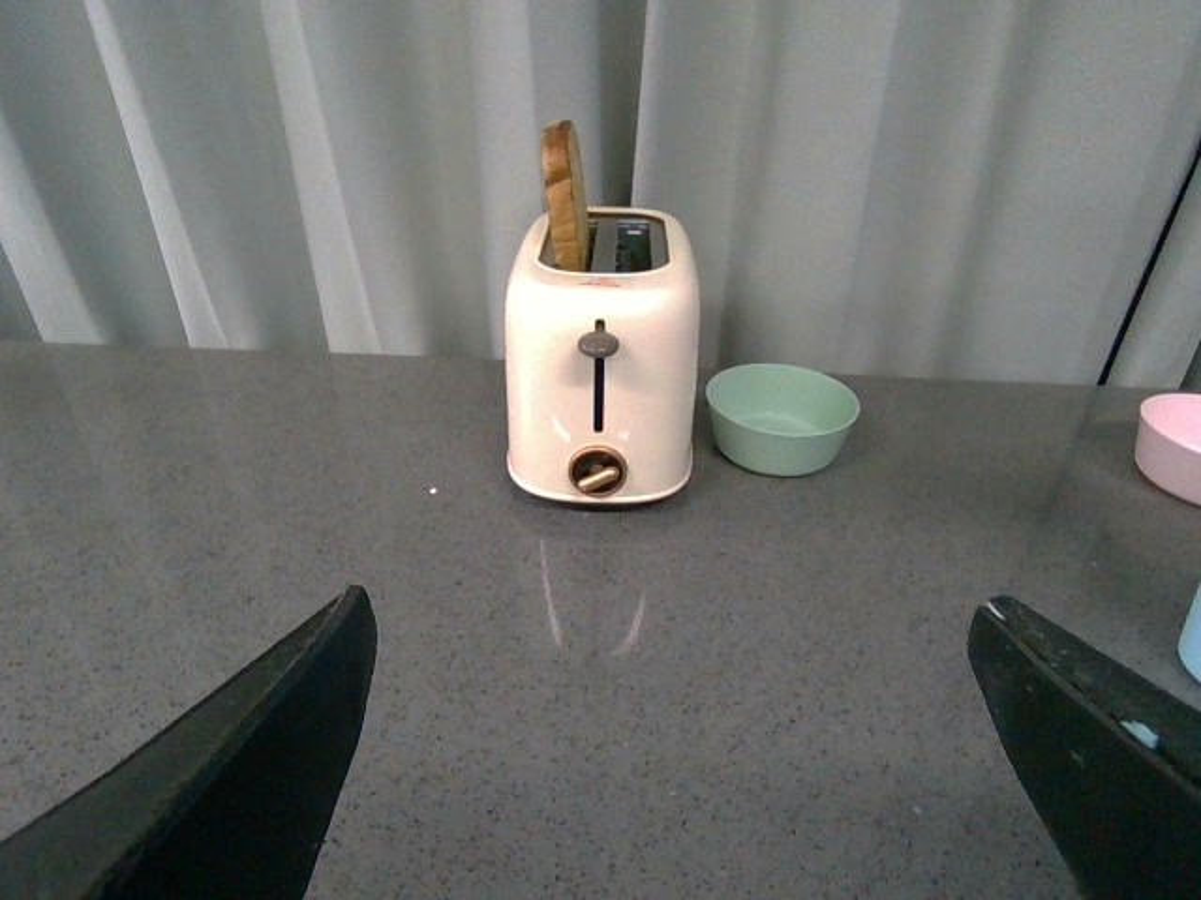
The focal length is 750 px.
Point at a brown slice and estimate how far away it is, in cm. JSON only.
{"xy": [560, 149], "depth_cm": 48.2}
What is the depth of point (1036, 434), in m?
0.649
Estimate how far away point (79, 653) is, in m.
0.415
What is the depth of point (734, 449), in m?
0.578
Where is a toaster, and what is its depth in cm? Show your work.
Pixel: (597, 338)
Edges: (505, 355), (697, 355)
Size in the image = 697 − 505 = 192 px
Real size ≈ 12.3 cm
Distance from the camera = focal length × real size / size in the image = 750 × 12.3 / 192 = 48.0 cm
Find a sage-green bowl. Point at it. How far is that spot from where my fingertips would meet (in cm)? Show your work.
Where the fingertips would meet: at (665, 618), depth ≈ 10.2 cm
Sage-green bowl: at (781, 417), depth ≈ 65.0 cm
Ahead = object depth − fingertip depth = 65.0 − 10.2 = 54.8 cm
Right of the fingertips ≈ 14.9 cm
Down from the fingertips ≈ -5.9 cm
Distance = √(ahead² + right² + down²) = √(54.8² + 14.9² + (-5.9)²) = 57.1 cm
